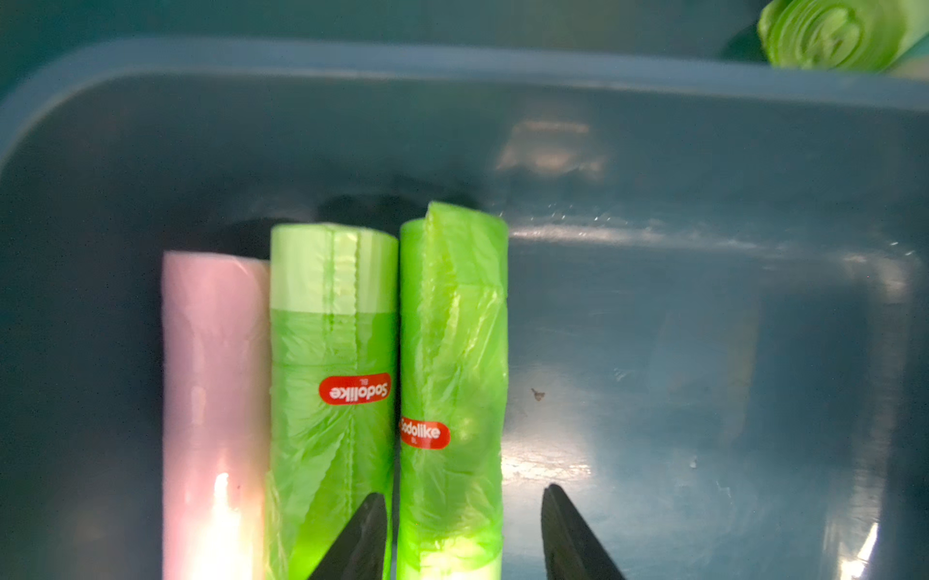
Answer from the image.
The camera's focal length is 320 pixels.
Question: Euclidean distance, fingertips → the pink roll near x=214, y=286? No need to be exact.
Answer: 10cm.

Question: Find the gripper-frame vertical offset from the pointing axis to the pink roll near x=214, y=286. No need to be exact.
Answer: 4cm up.

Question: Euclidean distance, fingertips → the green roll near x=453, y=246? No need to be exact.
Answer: 7cm.

